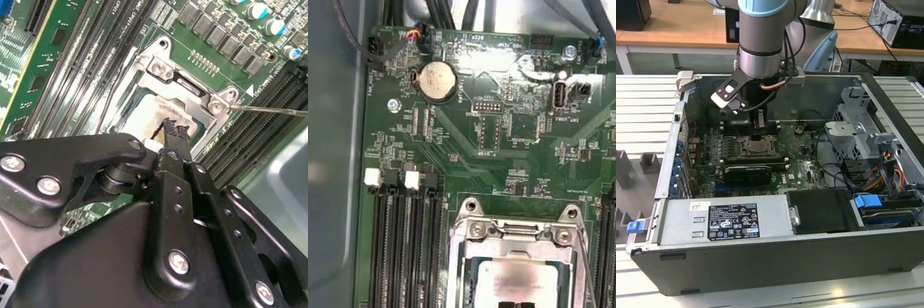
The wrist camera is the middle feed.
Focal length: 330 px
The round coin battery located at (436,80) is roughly 2.2 cm across.
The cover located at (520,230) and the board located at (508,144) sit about 4.8 cm from each other.
